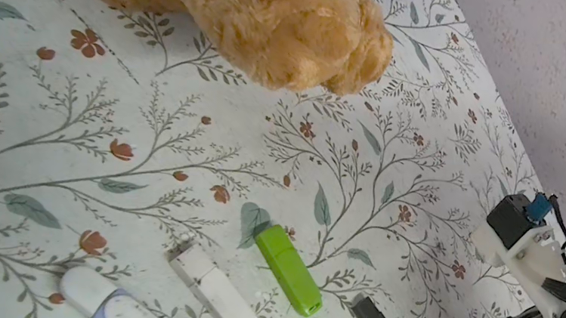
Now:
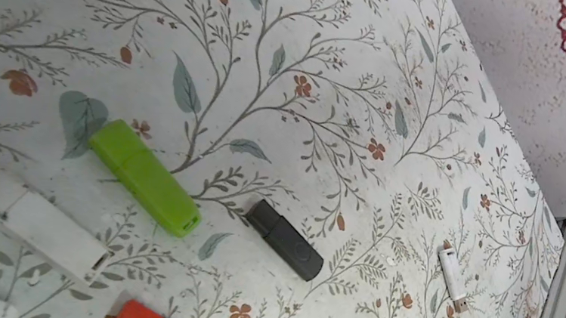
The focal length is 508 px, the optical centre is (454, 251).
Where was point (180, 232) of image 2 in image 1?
[306, 313]
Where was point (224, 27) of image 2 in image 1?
[353, 166]
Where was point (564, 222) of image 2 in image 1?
out of view
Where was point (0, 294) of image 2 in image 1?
out of view
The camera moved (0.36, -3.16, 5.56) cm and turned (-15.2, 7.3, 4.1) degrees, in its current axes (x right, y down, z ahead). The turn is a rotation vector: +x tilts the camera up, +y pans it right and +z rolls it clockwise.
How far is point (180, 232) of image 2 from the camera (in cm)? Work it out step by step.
Match in image 1: (306, 313)
Lens distortion: small
Without the rotation = (306, 313) rotated by (15.2, -7.3, -4.1) degrees = (233, 190)
Shift in x = 233 − 180 = 53 px
Pixels from centre = 233 − 454 = -221 px
Depth = (focal length × move right − pixels from centre × move ahead) ÷ shift = (508 × 0.36 − (-221) × 5.56) ÷ 53 = (182.88 − (-1228.76)) ÷ 53 = 1411.64 ÷ 53 = 26.6 cm
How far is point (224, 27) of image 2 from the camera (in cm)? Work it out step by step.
Match in image 1: (353, 166)
Lens distortion: small, but non-square pixels can throw off triangulation
Depth by eye ≈ 32.9 cm
